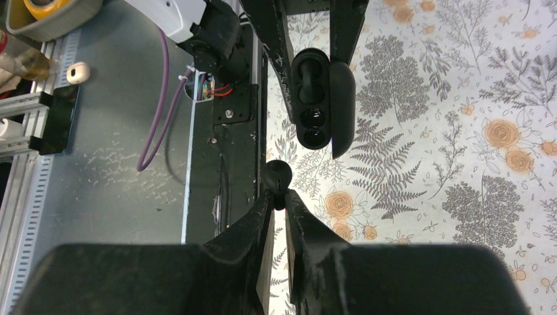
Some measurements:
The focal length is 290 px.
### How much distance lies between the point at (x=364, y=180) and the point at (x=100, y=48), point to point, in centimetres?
65.4cm

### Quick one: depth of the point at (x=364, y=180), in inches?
16.3in

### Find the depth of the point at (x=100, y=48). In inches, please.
25.6in

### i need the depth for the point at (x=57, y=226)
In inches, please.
21.8in

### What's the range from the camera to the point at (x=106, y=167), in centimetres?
55.5cm

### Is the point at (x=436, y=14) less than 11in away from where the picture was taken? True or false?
false

